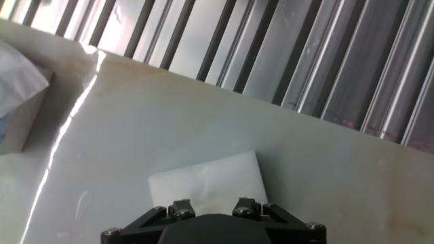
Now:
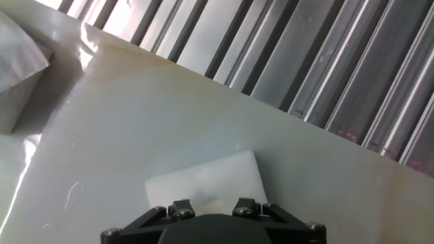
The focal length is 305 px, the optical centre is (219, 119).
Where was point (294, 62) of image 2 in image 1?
[282, 56]
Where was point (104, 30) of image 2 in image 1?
[99, 48]
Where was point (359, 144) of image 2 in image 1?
[358, 130]
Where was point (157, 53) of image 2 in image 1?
[150, 63]
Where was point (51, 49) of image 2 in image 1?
[51, 70]
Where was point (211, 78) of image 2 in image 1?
[203, 81]
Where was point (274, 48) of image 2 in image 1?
[261, 45]
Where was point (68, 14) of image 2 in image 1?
[65, 37]
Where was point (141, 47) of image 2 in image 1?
[134, 59]
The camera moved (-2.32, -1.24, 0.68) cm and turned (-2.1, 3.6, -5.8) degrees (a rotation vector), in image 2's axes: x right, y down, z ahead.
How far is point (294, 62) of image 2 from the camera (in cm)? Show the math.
Match in image 1: (282, 56)
Lens distortion: small
Corrected for the turn = (282, 56) rotated by (2.1, -3.6, 5.8) degrees = (269, 51)
Parallax in x = 269 - 294 = -25 px
Pixels from centre = 269 - 219 = 50 px
Depth = (focal length * move right - pixels from centre * move ahead) / parallax = (305 * (-2.32) - 50 * 0.68) / (-25) = (-707.6 - 34) / (-25) = -741.6 / (-25) = 29.7 cm
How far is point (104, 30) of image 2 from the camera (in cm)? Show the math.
Match in image 1: (99, 48)
Lens distortion: small
Corrected for the turn = (99, 48) rotated by (2.1, -3.6, 5.8) degrees = (84, 21)
Parallax in x = 84 - 104 = -20 px
Pixels from centre = 84 - 219 = -135 px
Depth = (focal length * move right - pixels from centre * move ahead) / parallax = (305 * (-2.32) - (-135) * 0.68) / (-20) = (-707.6 - (-91.8)) / (-20) = -615.8 / (-20) = 30.8 cm
